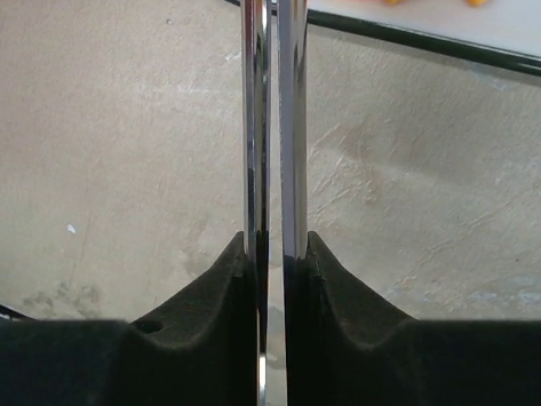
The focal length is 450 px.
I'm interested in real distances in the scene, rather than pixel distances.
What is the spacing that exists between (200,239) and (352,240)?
0.08 metres

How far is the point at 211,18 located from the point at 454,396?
0.17m

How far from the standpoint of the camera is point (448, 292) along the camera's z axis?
19.5 cm

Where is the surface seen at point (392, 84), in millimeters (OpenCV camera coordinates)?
(44, -43, 161)

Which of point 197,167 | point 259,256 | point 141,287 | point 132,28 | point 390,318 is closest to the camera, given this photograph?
point 390,318

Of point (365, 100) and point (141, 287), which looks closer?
point (365, 100)

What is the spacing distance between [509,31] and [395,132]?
0.05 meters

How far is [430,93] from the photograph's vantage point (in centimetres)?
15.8

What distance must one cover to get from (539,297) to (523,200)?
0.05 meters

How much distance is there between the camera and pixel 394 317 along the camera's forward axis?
80 mm

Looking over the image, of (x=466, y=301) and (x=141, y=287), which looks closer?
(x=466, y=301)

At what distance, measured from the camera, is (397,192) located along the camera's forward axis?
18.1cm

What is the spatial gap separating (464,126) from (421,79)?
0.02 metres

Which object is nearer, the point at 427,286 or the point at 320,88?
the point at 320,88

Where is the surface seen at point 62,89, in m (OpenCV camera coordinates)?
(-0.098, -0.054, 0.212)

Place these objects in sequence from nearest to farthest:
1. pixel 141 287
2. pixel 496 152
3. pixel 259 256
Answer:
pixel 259 256
pixel 496 152
pixel 141 287

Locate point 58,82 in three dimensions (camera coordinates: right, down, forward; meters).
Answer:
(-0.100, -0.057, 0.211)

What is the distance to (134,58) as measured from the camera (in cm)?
19.1

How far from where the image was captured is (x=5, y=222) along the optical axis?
0.905 feet

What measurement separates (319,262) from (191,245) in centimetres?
13.2

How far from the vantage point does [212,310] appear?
3.26 inches

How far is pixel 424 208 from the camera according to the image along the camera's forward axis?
7.07 inches

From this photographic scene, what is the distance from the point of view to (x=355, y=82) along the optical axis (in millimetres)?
165
